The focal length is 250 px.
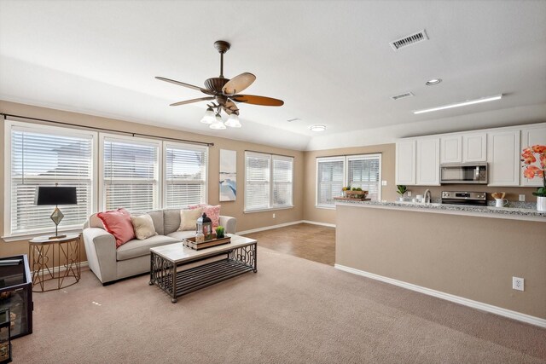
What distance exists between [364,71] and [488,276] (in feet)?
8.78

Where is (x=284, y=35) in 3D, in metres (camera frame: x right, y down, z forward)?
(0.11, -1.35, 2.29)

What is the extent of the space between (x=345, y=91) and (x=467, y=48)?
4.96ft

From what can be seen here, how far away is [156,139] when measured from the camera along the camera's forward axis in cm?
465

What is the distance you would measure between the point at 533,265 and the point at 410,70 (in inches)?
94.6

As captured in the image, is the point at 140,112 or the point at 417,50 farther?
the point at 140,112

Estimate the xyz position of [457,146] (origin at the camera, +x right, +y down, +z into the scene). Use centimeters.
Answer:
(371, -72, 497)

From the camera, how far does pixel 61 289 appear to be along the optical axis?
10.0 feet

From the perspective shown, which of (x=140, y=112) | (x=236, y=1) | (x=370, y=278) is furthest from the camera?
(x=140, y=112)

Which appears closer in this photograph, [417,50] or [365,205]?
[417,50]

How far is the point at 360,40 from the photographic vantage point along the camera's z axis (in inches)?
93.0

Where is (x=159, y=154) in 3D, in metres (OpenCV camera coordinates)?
(-2.17, -0.52, 4.71)

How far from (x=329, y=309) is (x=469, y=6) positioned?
2.96 metres

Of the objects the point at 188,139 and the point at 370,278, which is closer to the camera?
the point at 370,278

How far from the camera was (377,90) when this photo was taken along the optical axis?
367cm

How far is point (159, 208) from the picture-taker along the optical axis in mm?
4727

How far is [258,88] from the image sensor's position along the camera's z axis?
141 inches

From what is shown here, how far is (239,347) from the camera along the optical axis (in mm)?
2053

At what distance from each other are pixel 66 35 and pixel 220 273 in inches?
125

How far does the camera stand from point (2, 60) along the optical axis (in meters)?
2.72

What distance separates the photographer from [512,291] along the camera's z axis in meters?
2.53

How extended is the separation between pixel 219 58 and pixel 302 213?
242 inches

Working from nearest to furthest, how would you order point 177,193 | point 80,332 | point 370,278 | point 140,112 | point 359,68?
point 80,332 < point 359,68 < point 370,278 < point 140,112 < point 177,193
